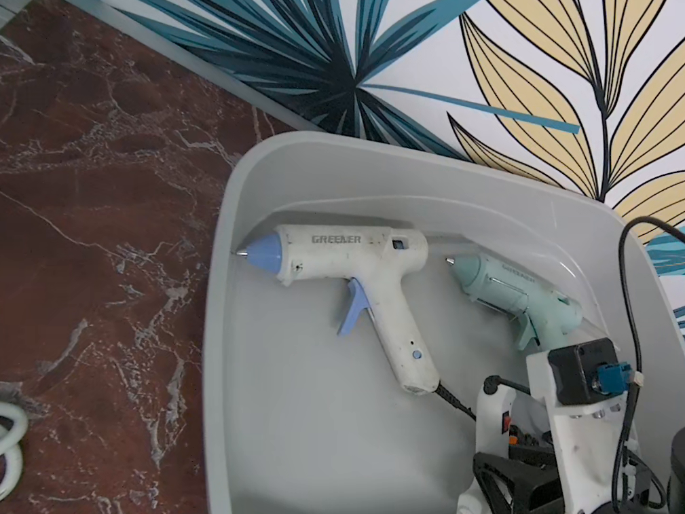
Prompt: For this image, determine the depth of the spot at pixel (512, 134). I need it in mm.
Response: 447 mm

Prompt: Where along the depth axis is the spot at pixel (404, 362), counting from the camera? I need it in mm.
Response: 376 mm

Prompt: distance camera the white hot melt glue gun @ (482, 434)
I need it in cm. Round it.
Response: 33 cm

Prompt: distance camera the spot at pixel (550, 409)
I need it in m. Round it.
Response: 0.25 m

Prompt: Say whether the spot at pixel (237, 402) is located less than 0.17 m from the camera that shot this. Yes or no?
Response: No

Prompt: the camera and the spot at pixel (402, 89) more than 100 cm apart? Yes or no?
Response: No

